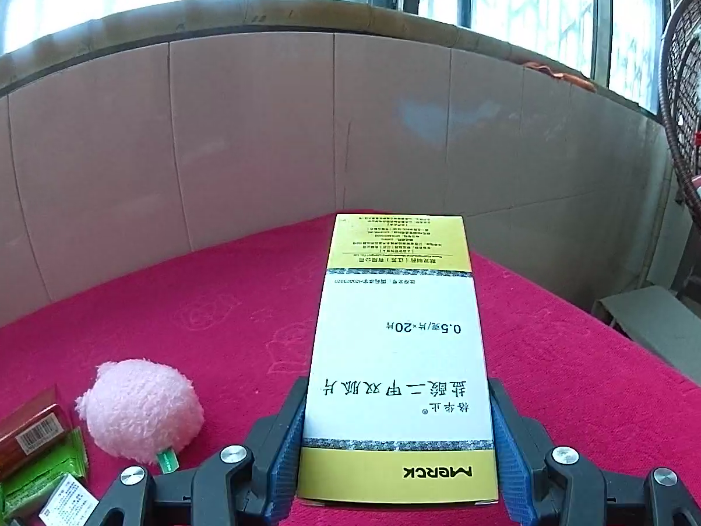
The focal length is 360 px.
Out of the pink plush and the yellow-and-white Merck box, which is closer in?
the yellow-and-white Merck box
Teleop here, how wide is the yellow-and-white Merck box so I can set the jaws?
55 millimetres
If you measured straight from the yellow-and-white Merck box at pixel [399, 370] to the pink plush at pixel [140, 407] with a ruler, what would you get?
132 millimetres
